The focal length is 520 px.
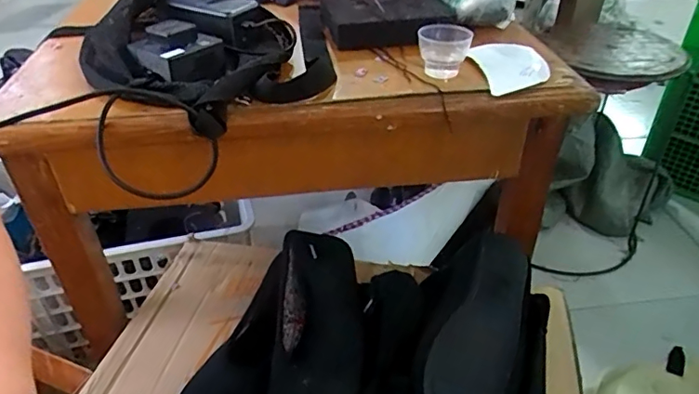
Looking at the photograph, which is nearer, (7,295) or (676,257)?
(7,295)

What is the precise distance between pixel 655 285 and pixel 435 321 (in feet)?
2.55

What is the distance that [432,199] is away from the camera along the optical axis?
3.467 ft

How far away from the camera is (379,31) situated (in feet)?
2.02

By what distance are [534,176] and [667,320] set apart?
621mm

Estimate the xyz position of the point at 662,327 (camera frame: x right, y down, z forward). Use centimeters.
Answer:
(60.7, 25.4, 101.6)

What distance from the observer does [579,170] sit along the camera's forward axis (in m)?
1.17

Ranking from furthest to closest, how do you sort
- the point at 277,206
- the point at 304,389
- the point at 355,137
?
1. the point at 277,206
2. the point at 355,137
3. the point at 304,389

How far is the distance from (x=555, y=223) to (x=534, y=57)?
2.423 feet

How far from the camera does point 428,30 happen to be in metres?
0.56

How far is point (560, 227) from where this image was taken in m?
1.22

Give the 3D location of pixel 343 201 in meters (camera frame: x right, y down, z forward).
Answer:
(-0.014, 0.010, 1.192)

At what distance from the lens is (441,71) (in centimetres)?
55.4

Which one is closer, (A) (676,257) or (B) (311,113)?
(B) (311,113)

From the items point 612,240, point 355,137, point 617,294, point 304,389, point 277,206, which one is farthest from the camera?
point 277,206

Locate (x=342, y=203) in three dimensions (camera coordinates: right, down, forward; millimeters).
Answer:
(-16, 16, 1195)

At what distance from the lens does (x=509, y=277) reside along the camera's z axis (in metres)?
0.57

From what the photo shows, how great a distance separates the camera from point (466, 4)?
2.151 feet

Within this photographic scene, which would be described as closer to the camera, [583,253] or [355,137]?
[355,137]

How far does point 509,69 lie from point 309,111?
23.1 cm

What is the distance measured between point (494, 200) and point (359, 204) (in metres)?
0.29

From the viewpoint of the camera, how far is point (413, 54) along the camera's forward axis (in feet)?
1.90

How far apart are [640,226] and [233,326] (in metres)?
0.99
